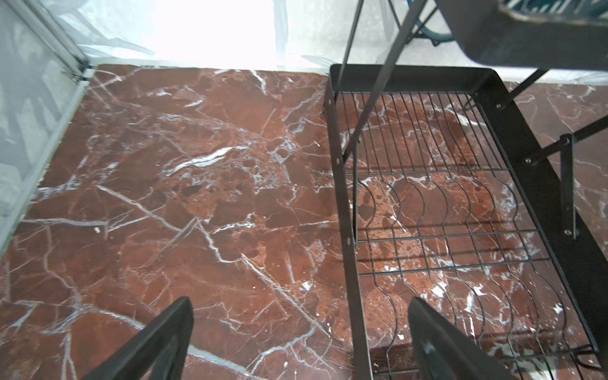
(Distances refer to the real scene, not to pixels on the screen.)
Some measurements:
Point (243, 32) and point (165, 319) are 444 millimetres apart.
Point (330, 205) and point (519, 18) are 250 millimetres apart.
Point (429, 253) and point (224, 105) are 387 millimetres apart.
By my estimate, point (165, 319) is 78 millimetres from the camera.
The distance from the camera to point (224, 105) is 371 millimetres.
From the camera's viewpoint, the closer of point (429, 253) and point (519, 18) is point (519, 18).
